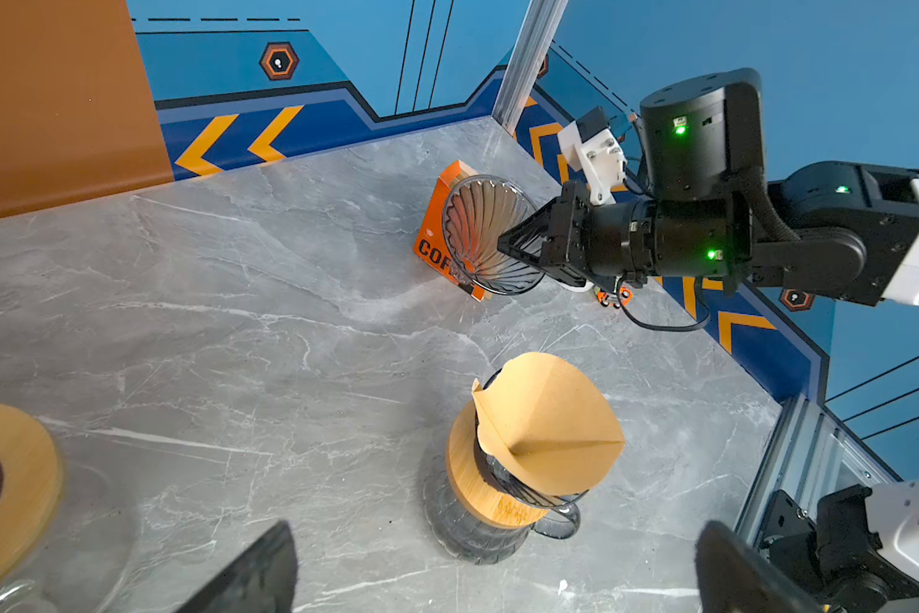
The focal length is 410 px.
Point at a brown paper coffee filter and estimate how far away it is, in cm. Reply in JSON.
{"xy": [548, 429], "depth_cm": 32.0}
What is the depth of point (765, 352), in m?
0.711
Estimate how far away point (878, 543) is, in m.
0.364
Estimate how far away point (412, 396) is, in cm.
44.4
